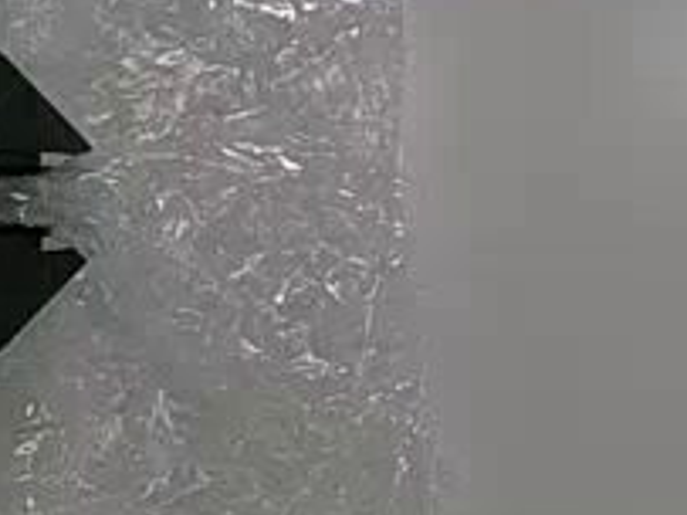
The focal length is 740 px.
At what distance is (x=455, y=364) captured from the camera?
0.23 meters

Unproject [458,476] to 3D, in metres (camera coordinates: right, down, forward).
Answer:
(0.034, 0.064, 0.222)

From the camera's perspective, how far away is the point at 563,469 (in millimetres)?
233

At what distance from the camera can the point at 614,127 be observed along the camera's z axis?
0.844ft

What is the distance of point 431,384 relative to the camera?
0.22 meters

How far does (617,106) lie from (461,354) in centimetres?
11.0

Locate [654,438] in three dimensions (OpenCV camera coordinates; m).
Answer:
(0.104, 0.060, 0.244)

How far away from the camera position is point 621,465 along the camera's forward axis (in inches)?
9.42

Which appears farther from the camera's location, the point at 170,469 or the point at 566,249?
the point at 566,249

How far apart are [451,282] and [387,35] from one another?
7.9cm

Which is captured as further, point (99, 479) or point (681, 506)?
point (681, 506)

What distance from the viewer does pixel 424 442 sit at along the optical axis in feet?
0.72

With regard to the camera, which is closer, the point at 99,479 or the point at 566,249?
the point at 99,479

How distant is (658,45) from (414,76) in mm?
103

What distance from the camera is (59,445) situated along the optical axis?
19.9cm

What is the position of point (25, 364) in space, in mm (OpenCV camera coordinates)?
(-83, 27, 199)

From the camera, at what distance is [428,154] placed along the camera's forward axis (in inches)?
9.25

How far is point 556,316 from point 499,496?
59 millimetres

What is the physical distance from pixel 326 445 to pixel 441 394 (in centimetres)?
3.8

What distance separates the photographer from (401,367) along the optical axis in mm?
220

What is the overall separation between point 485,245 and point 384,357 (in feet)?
0.17
